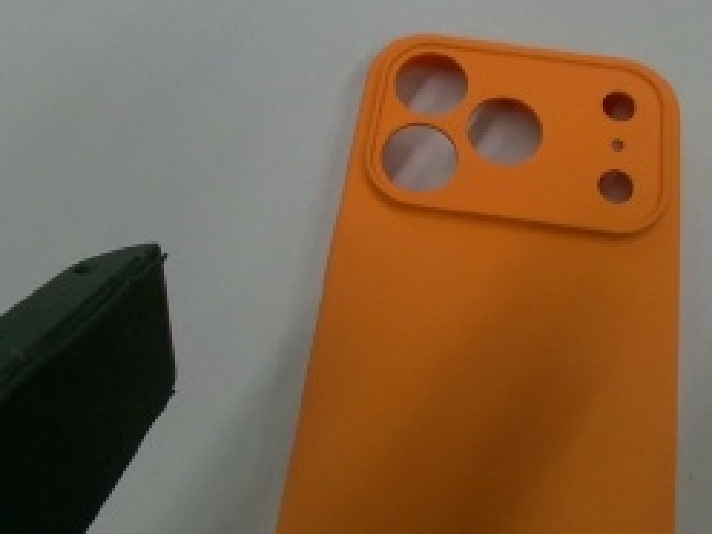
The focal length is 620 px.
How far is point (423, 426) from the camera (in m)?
0.122
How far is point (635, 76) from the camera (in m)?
0.146
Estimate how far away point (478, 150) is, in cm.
15.0
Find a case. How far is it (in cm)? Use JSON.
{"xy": [503, 314], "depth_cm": 12.9}
